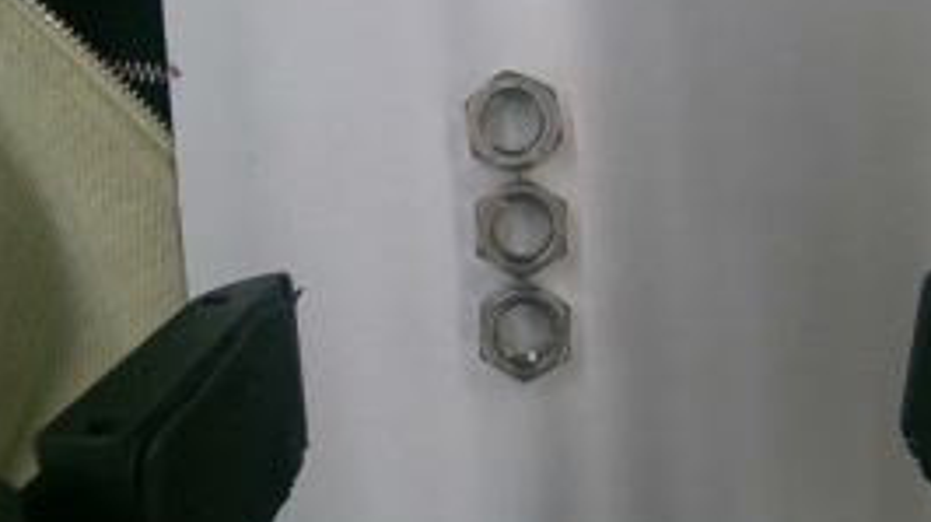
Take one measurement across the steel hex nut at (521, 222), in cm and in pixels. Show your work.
Actual span ≈ 2.2 cm
Opposite edges: (521, 180), (521, 275)
Span in the image = 275 - 180 = 95 px
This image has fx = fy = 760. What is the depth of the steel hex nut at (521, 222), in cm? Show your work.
Distance from the camera = focal length · actual span / span in the image = 760 · 2.2 / 95 = 17.6 cm
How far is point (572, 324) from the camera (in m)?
0.184
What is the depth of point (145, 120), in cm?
20.2
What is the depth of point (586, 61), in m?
0.181
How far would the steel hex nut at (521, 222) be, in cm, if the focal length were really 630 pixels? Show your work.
Distance from the camera = focal length · actual span / span in the image = 630 · 2.2 / 95 = 14.6 cm
